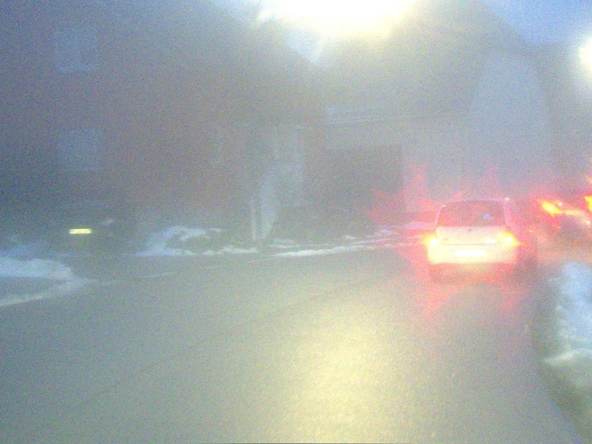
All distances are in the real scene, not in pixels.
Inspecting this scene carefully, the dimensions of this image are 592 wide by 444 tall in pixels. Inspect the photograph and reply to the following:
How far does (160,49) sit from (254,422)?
89.9 ft

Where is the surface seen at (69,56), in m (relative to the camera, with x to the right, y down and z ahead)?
(-6.53, -4.75, 36.59)

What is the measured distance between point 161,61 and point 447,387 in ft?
85.6

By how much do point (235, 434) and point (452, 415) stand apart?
5.68 ft

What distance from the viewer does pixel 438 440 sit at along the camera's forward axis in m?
8.11

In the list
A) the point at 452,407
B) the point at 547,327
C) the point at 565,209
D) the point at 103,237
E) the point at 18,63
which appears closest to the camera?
the point at 452,407

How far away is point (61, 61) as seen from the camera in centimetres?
3654

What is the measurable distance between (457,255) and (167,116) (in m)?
15.8

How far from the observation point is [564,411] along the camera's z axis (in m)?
9.23

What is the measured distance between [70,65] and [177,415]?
94.2 ft

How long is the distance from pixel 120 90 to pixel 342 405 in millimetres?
27477

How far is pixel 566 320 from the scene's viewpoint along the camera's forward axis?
14.6 m

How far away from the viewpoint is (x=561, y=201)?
3312 centimetres

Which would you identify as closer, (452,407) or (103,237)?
(452,407)

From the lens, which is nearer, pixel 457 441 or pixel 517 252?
pixel 457 441

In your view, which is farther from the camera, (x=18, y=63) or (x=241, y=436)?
(x=18, y=63)

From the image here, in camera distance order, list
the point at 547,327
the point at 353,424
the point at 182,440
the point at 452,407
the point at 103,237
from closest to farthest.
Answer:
1. the point at 182,440
2. the point at 353,424
3. the point at 452,407
4. the point at 547,327
5. the point at 103,237

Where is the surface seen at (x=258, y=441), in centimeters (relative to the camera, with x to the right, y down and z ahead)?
(-24, 139, 812)

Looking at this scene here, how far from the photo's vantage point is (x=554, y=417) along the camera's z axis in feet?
29.3

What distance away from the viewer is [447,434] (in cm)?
832

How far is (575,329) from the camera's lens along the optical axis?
13448 millimetres

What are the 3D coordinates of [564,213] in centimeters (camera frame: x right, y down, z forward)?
(705, -22, 3325)

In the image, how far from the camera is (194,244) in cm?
3021
